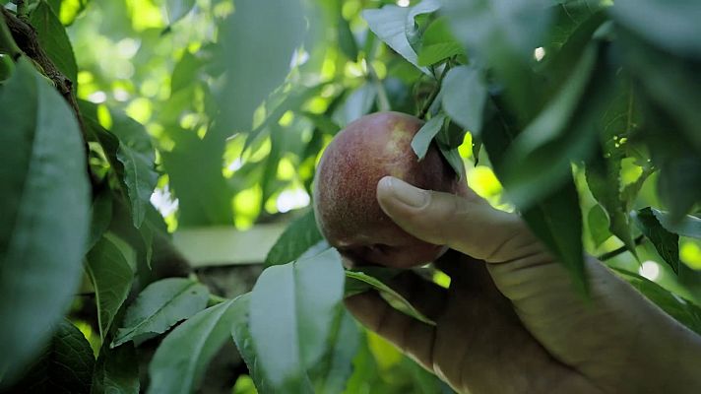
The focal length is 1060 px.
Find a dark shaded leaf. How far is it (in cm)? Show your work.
Pixel: (547, 209)
Endpoints: (490, 102), (587, 290)
Size in the image = sqrt((587 - 490)**2 + (290 - 102)**2) = 212 px
Actual size ~ 7.1 cm
Distance = focal length * actual size / size in the image = 1060 * 7.1 / 212 = 35.5 cm
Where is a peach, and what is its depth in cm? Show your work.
Pixel: (359, 187)
Endpoints: (367, 262), (385, 112)
Size in the image = sqrt((385 - 367)**2 + (262 - 112)**2) = 151 px
Actual size ~ 6.9 cm
Distance = focal length * actual size / size in the image = 1060 * 6.9 / 151 = 48.4 cm
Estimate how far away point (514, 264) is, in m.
0.473
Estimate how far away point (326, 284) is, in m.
0.366
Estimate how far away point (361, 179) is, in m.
0.477
